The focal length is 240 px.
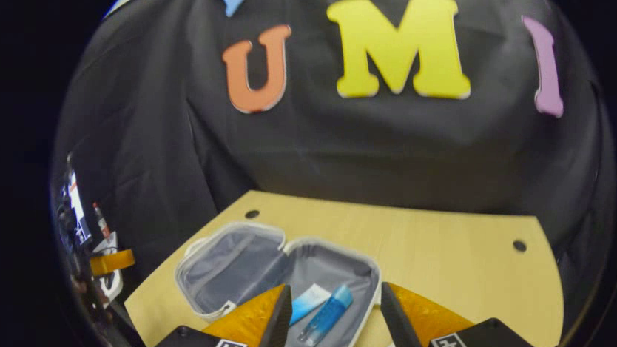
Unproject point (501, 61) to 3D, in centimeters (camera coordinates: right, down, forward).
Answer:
(49.1, -36.3, 41.8)

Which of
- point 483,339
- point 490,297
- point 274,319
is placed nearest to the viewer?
point 483,339

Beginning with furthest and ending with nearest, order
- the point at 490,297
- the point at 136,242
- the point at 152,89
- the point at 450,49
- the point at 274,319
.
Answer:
the point at 136,242 → the point at 152,89 → the point at 450,49 → the point at 490,297 → the point at 274,319

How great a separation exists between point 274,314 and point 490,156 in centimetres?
69.5

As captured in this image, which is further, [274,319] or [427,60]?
[427,60]

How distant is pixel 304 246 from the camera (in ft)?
1.566

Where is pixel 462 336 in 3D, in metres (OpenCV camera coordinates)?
(0.062, 0.072, 0.060)

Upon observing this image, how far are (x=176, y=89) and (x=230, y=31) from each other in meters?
0.263

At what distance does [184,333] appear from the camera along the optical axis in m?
0.071

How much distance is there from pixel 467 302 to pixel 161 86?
3.374 ft

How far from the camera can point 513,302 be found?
268 mm

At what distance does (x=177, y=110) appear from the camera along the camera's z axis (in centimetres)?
67.5

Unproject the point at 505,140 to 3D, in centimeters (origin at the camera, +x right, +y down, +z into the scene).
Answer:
(53.9, -12.6, 50.5)

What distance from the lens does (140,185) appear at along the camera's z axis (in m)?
0.755

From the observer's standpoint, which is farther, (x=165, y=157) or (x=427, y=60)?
(x=165, y=157)

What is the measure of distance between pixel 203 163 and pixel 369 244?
61.0 cm

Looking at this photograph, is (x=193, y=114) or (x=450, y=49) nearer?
(x=450, y=49)

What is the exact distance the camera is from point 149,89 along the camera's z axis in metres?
0.625

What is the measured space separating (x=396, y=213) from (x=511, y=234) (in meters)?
0.341

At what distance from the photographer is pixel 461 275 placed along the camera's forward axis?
0.386m

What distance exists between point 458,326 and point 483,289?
41.1 cm

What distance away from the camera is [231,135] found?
757mm

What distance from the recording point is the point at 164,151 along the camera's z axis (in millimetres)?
722
